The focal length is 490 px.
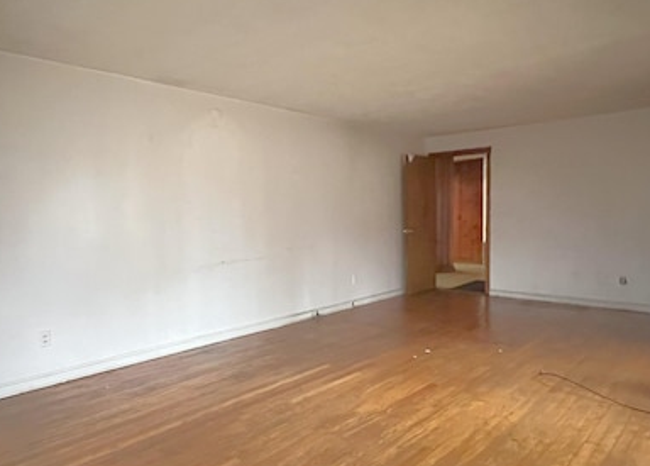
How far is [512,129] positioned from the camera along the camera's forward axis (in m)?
7.10

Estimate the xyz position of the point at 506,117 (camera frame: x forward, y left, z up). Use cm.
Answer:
(646, -218, 137)

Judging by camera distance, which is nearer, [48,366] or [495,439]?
[495,439]

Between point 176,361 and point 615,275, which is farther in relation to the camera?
point 615,275

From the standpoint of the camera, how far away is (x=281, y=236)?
5503 mm

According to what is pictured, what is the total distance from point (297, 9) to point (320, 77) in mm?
1405

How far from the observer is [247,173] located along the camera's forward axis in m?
5.11

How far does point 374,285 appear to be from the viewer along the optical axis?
696 centimetres

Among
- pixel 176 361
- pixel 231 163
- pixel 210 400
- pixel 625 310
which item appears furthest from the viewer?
pixel 625 310

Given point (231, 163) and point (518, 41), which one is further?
point (231, 163)

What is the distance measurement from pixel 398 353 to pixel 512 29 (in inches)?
102

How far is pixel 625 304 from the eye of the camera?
628cm

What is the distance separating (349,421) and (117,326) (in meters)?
2.16

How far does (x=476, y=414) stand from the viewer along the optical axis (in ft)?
9.93

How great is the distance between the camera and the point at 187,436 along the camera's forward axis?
265 cm

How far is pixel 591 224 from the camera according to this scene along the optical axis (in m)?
6.51

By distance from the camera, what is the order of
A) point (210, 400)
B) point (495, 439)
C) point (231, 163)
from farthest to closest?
point (231, 163), point (210, 400), point (495, 439)

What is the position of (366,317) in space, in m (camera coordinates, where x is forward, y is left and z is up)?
(5.86, -0.47, -1.03)

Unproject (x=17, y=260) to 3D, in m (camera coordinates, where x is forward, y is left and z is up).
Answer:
(3.28, 2.21, -0.19)

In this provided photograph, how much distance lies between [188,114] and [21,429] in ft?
9.72

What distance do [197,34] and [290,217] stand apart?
272cm

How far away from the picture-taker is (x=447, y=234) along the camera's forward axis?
994cm

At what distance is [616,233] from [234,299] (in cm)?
466
